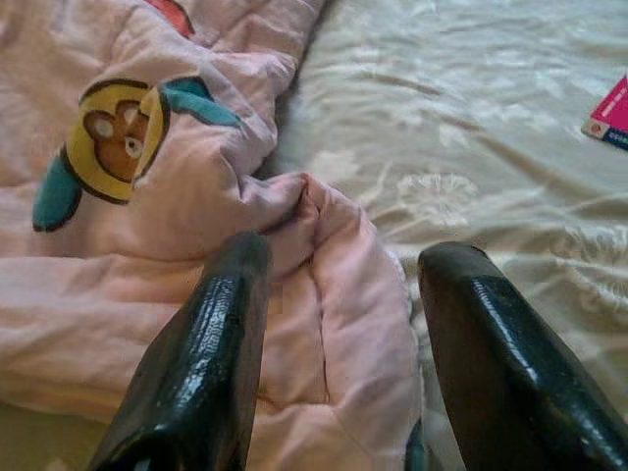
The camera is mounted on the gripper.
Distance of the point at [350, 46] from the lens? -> 398 mm
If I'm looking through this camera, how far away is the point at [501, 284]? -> 72 mm
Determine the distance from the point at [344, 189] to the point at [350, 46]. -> 202 mm
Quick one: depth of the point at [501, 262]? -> 234 mm
